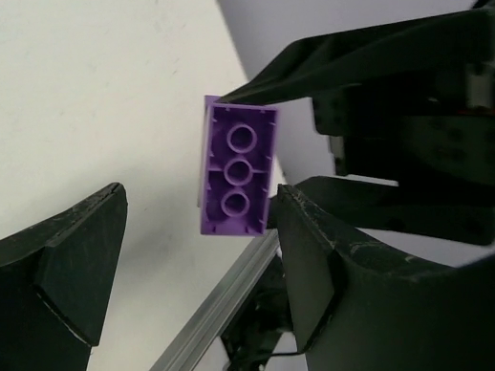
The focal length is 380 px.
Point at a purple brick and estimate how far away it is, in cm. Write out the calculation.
Position in the image: (241, 131)
Edge pixels: (234, 234), (241, 105)
Apparent span = √((241 - 234)² + (234 - 105)²) = 129 px
Physical span ≈ 6.3 cm
Distance from the camera = focal length · physical span / apparent span = 380 · 6.3 / 129 = 18.6 cm
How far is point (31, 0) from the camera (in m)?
0.392
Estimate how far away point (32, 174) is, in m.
0.359
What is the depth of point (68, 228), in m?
0.096
